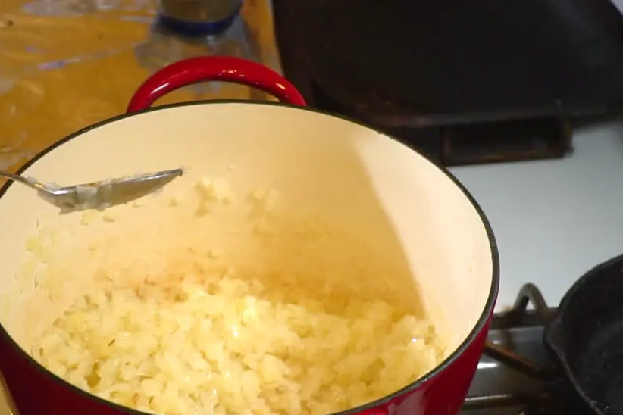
The metal spoon seen at (67, 194) lies at roughly 61.3 cm from the camera.
In camera coordinates, the white interior of pot seen at (305, 218) has a depth of 67.6 cm.
Between the metal spoon seen at (67, 194) and the white interior of pot seen at (305, 218), the distance is 13.4 cm.
The actual distance between the spot at (361, 228) and the cooked onion in pot seen at (221, 340) is close to 9.3 cm.
Checking the spot at (621, 23) against the cooked onion in pot seen at (221, 340), the farther from the camera turns out to be the spot at (621, 23).
Along the camera's viewing axis, the spot at (348, 212) is 65.9 cm out.
